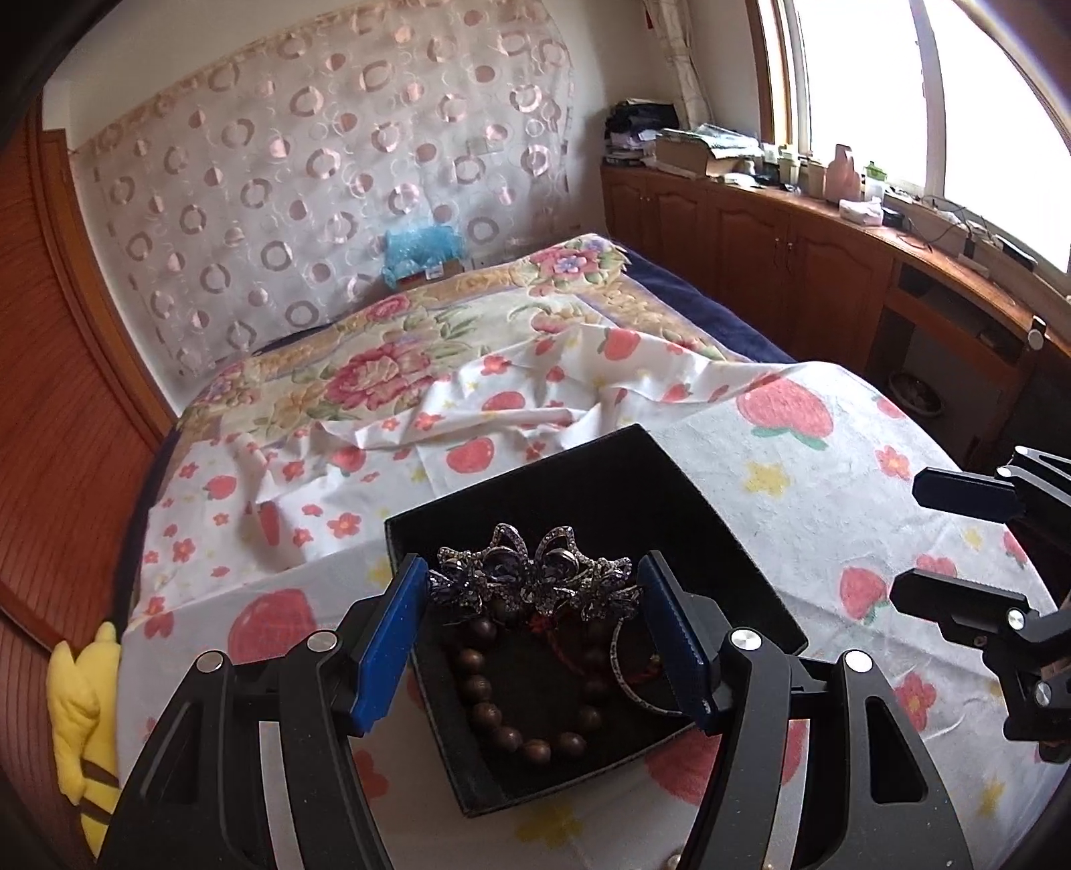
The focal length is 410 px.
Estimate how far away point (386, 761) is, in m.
0.144
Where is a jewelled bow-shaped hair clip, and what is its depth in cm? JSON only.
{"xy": [559, 578], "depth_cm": 11.6}
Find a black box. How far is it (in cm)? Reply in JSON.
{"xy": [619, 490], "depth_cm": 20.3}
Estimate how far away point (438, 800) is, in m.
0.131
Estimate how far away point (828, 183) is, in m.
0.923
